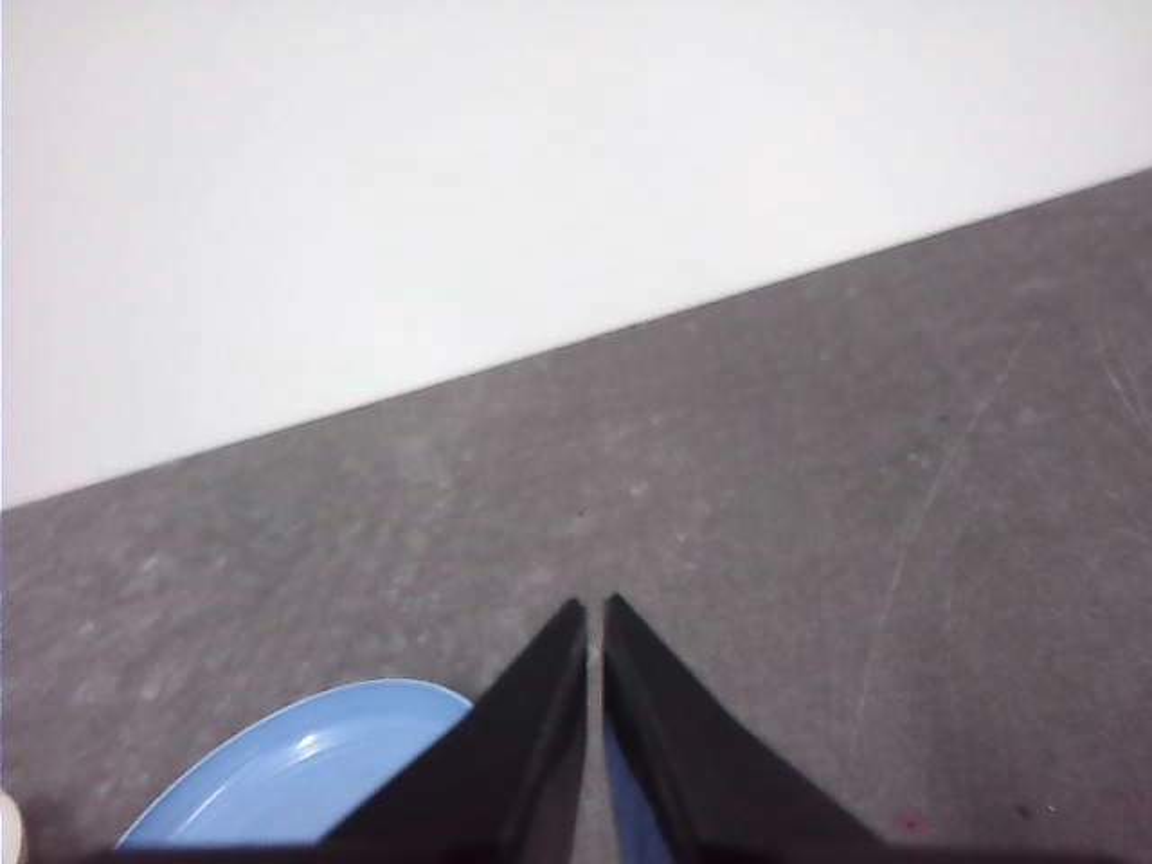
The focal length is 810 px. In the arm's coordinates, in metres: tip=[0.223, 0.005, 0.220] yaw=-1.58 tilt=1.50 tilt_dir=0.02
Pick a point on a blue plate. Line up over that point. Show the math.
Blue plate: at (308, 776)
Spot straight below the gripper: below the picture
Offset right in the picture ≈ -0.215 m
Offset up in the picture ≈ 0.184 m
Picture right, in the arm's axes = (cos(yaw), sin(yaw)) = (cos(-1.58), sin(-1.58)) = (-0.009, -1.000)
Picture up, in the arm's axes = (-sin(yaw), cos(yaw)) = (1.000, -0.009)
Move = offset right * picture right + offset up * picture up = -0.215 * (-0.009, -1.000) + 0.184 * (1.000, -0.009) = (0.186, 0.213) m
New position = tip + move = (0.223, 0.005) + (0.186, 0.213) = (0.409, 0.218) m
Length of the move = sqrt(0.186^2 + 0.213^2) = 0.283 m
Lined up before the move (within 0.02 m)? 0.283 >= 0.02, so no
